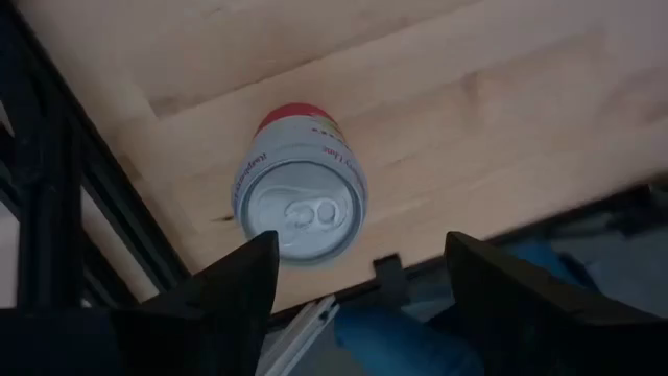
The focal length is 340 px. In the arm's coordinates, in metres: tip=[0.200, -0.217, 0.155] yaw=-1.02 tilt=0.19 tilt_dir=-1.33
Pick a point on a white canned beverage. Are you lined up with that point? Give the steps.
White canned beverage: at (300, 192)
Going straight down, the gripper lands at: (345, 204)
Error right in the picture: about -0.019 m
Error up in the picture: about 0.007 m
Picture right, in the arm's axes = (cos(yaw), sin(yaw)) = (cos(-1.02), sin(-1.02)) = (0.523, -0.852)
Picture up, in the arm's axes = (-sin(yaw), cos(yaw)) = (0.852, 0.523)
Move = error right * picture right + error up * picture up = -0.019 * (0.523, -0.852) + 0.007 * (0.852, 0.523) = (-0.004, 0.020) m
Target = tip + move = (0.200, -0.217) + (-0.004, 0.020) = (0.196, -0.197) m
Distance to move = sqrt((-0.004)^2 + 0.020^2) = 0.02040 m
Lined up (within 0.02 m)? 0.02040 >= 0.02, so no
